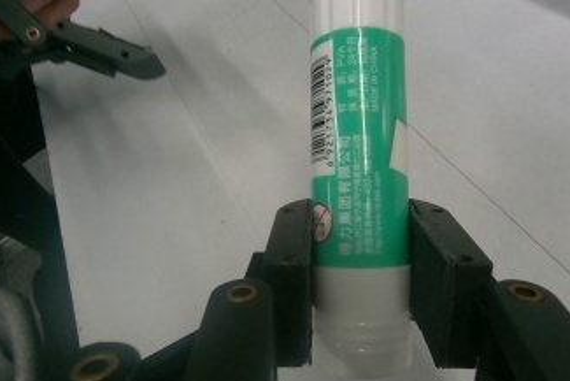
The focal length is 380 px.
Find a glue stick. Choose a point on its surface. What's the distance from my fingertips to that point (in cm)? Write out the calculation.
Where the fingertips would meet: at (355, 232), depth ≈ 11.2 cm
Glue stick: at (358, 97), depth ≈ 8.3 cm
Ahead = object depth − fingertip depth = 8.3 − 11.2 = -2.9 cm
Right of the fingertips ≈ -0.2 cm
Down from the fingertips ≈ -3.1 cm
Distance = √(ahead² + right² + down²) = √((-2.9)² + (-0.2)² + (-3.1)²) = 4.2 cm
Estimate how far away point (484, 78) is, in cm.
18.7
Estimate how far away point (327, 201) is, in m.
0.087
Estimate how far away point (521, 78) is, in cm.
18.0
